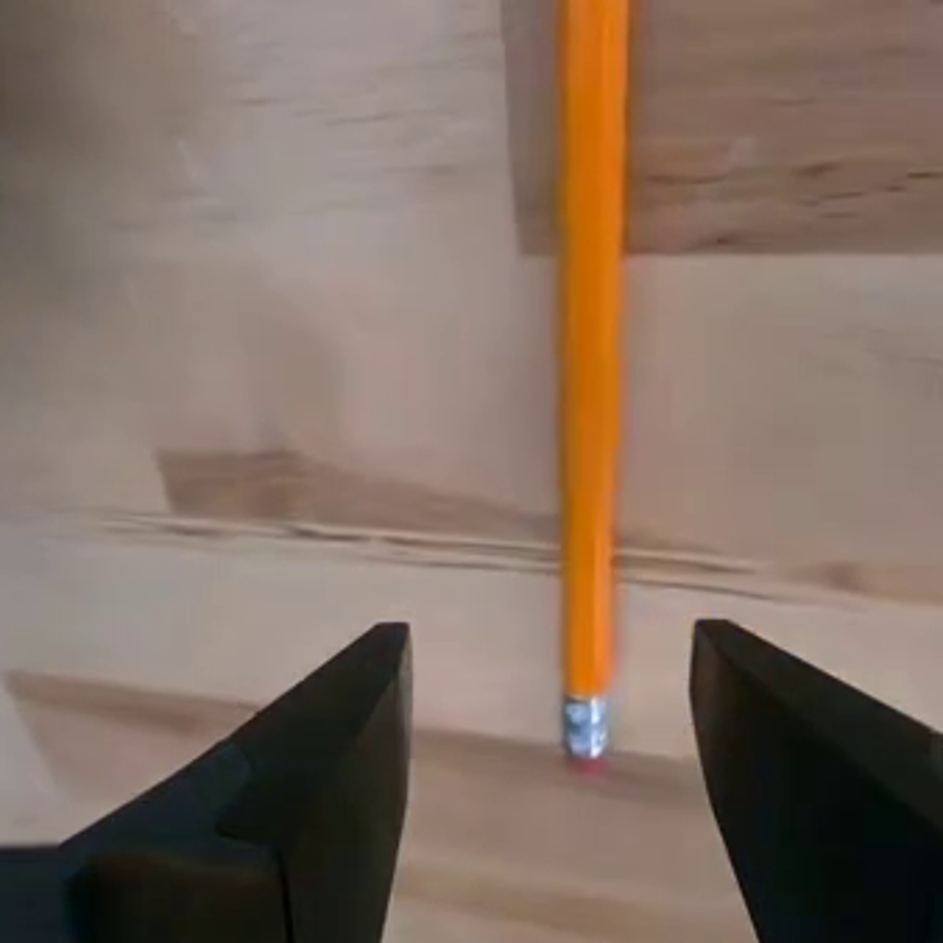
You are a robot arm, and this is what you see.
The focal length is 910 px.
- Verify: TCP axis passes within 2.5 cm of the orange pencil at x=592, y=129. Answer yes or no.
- No.
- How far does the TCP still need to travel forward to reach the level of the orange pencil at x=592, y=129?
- Around 0.013 m forward.
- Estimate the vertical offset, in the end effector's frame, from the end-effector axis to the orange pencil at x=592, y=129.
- Go 0.059 m up.
